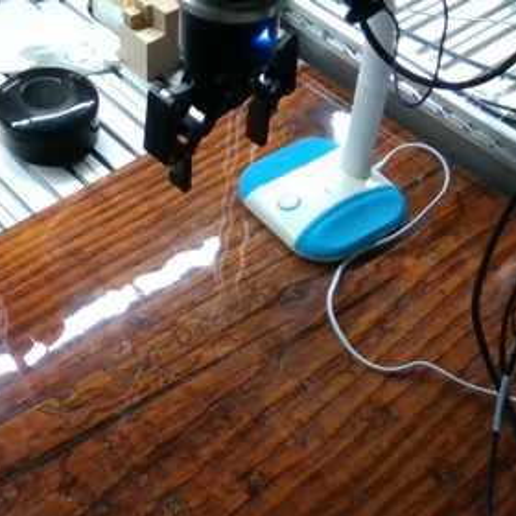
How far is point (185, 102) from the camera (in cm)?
68.2
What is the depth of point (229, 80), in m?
0.663
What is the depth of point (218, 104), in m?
0.663
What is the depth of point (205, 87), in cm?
65.0
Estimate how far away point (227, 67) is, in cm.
62.6
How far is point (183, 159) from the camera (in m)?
0.694
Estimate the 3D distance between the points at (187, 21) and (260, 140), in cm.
16.2
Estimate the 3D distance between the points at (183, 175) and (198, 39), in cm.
12.2
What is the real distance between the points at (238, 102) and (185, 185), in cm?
8.0
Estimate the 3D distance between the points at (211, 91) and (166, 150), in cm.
5.6
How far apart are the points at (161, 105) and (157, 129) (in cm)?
2.2
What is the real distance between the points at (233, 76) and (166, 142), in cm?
7.4
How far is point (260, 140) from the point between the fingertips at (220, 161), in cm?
4.3
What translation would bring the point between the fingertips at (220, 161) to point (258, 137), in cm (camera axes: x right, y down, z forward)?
3.5, -2.3, 1.1
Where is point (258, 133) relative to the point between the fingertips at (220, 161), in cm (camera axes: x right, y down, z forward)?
3.4, -2.6, 0.8
